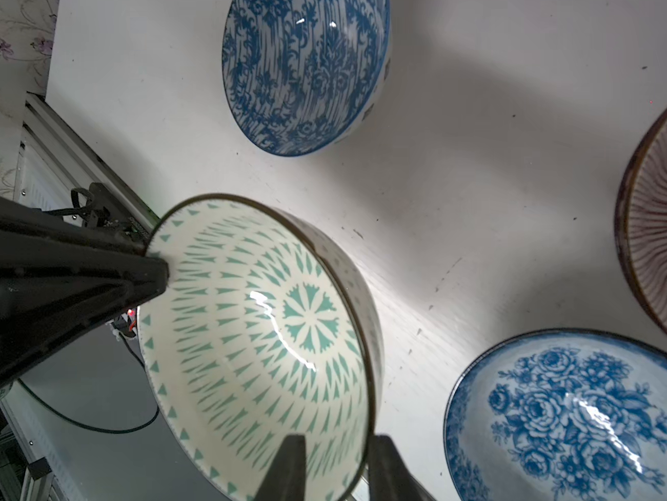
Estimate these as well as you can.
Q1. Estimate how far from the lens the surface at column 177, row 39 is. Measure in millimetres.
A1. 318 mm

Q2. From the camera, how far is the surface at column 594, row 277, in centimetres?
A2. 19 cm

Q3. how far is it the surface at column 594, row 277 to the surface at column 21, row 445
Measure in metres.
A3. 0.88 m

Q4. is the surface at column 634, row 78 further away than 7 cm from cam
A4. yes

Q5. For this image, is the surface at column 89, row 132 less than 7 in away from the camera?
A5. no

